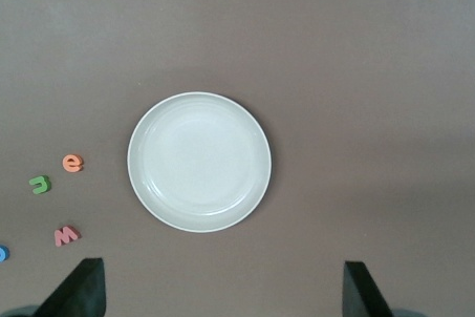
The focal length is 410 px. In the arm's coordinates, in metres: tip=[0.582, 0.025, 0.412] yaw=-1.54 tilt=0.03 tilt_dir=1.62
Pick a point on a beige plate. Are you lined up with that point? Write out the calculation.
Beige plate: at (199, 162)
Going straight down, the gripper lands at: (253, 132)
Error right in the image ≈ -0.077 m
Error up in the image ≈ -0.044 m
Image right, in the arm's axes = (cos(yaw), sin(yaw)) = (cos(-1.54), sin(-1.54)) = (0.031, -1.000)
Image up, in the arm's axes = (-sin(yaw), cos(yaw)) = (1.000, 0.031)
Move = error right × image right + error up × image up = -0.077 × (0.031, -1.000) + (-0.044) × (1.000, 0.031) = (-0.046, 0.076) m
New position = tip + move = (0.582, 0.025) + (-0.046, 0.076) = (0.536, 0.101) m
Distance to move = √((-0.046)² + 0.076²) = 0.089 m
Lined up (within 0.02 m)? 0.089 ≥ 0.02, so no
